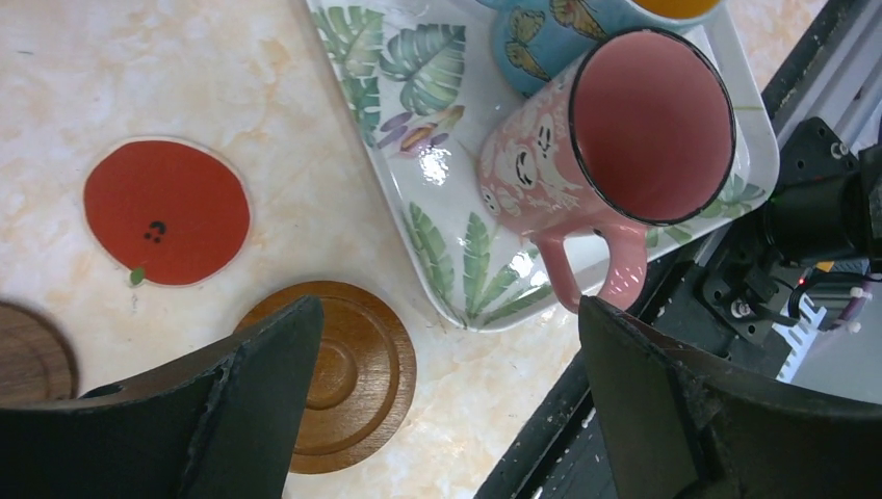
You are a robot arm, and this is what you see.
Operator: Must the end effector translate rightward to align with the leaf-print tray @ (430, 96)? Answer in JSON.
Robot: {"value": false}
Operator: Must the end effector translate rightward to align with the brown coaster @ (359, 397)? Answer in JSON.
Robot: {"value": false}
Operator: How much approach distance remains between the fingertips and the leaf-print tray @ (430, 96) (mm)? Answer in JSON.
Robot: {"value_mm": 181}
